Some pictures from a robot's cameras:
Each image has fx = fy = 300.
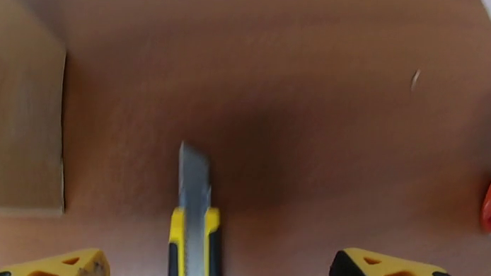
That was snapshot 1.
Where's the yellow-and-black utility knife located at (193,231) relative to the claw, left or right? Relative to the end effector, the yellow-and-black utility knife located at (193,231) falls on the left.
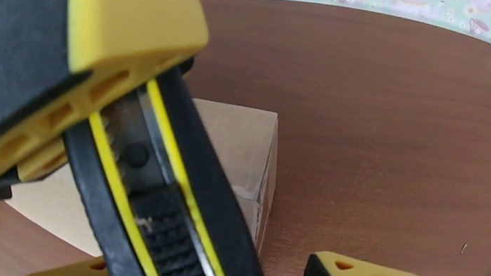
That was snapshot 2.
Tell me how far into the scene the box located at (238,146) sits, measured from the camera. The distance between the lens and the box located at (238,146) is 7.7 inches.
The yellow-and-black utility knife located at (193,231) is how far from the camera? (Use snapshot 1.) From the lens, the yellow-and-black utility knife located at (193,231) is about 6.8 inches away.
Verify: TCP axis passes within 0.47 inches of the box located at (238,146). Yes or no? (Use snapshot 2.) no
